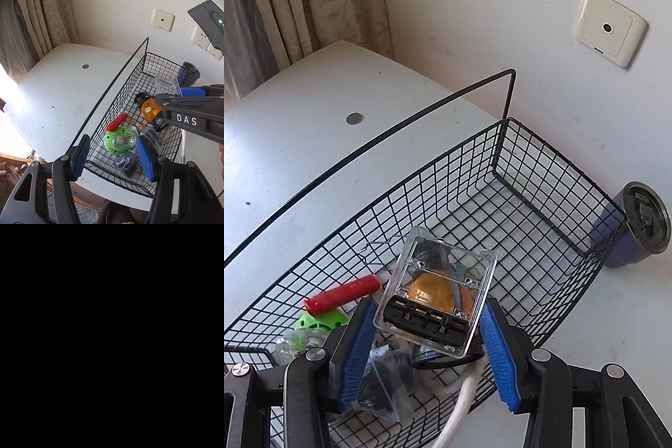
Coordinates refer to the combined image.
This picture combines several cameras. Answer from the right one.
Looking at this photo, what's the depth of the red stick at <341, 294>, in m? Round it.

0.21 m.

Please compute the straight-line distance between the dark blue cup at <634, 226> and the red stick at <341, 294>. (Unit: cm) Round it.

It's about 27 cm.

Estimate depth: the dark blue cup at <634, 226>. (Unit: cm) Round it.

19 cm.

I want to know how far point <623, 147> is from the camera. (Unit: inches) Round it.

The depth is 13 in.

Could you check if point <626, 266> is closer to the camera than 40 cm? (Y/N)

Y

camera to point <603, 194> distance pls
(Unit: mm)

194 mm.

